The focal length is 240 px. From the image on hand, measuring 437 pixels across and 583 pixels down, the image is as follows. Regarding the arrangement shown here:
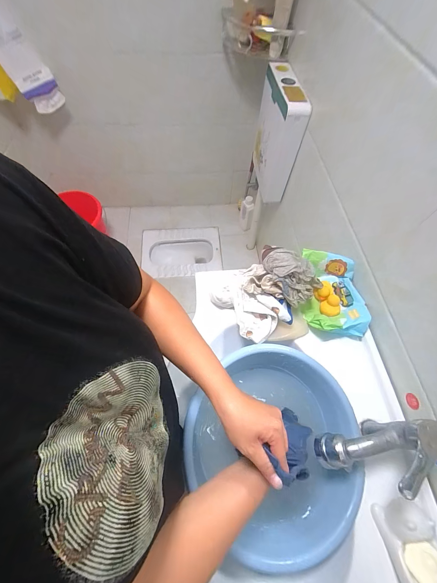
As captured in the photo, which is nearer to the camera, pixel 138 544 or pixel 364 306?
pixel 138 544

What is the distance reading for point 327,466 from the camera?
0.412 metres

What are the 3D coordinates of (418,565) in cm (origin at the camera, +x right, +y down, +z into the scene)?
(31.7, 43.3, 38.1)

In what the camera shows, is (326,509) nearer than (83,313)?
No

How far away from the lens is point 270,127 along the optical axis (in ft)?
3.471

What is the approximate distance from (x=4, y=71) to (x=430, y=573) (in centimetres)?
204.3

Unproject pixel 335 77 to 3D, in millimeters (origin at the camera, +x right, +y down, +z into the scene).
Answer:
(393, -720, 810)

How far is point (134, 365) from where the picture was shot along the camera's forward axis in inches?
9.31

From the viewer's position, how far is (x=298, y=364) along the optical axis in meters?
0.529

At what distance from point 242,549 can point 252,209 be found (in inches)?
65.17

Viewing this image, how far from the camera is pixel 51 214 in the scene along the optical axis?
184mm

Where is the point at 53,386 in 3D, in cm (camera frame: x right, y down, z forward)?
(-11.9, 6.9, 17.4)

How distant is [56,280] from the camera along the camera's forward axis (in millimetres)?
182

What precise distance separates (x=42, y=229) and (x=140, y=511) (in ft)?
0.765

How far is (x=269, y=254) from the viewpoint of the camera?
540mm

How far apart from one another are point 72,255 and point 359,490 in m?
0.603

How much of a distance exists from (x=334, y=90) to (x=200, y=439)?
3.669 ft

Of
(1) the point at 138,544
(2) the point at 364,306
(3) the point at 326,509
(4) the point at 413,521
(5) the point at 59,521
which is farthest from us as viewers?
(2) the point at 364,306

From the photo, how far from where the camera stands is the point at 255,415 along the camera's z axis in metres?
0.309

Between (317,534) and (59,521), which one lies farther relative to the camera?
(317,534)

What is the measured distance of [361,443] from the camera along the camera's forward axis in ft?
1.290

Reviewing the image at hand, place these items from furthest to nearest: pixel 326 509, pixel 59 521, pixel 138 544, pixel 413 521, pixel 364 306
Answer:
pixel 364 306
pixel 326 509
pixel 413 521
pixel 138 544
pixel 59 521

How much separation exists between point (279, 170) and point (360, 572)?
4.259 ft
